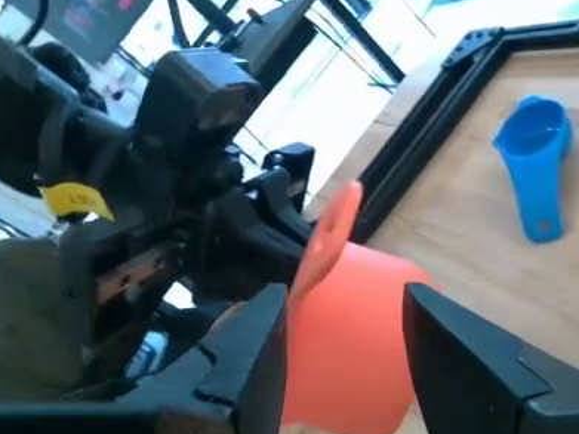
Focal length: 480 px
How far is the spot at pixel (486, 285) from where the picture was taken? Its depth is about 386 mm.
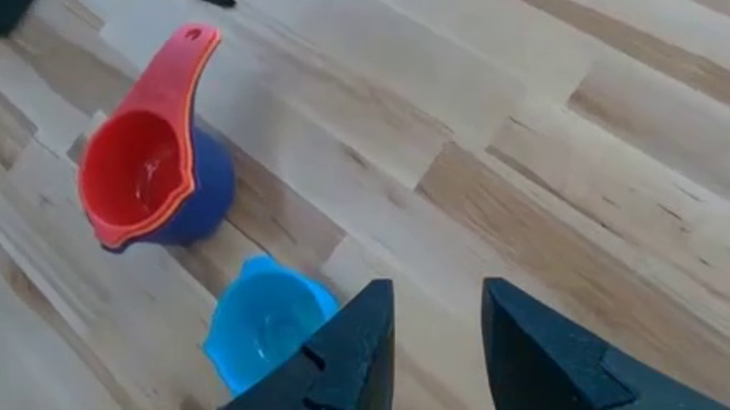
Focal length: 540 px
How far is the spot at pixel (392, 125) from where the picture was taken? Its depth is about 341 mm.
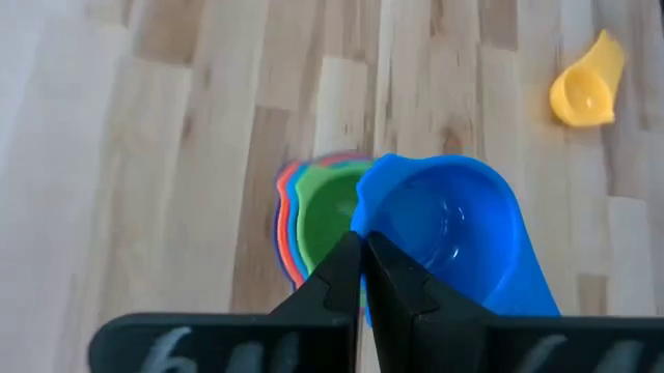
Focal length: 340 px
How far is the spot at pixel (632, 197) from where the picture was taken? Its depth is about 301 mm.
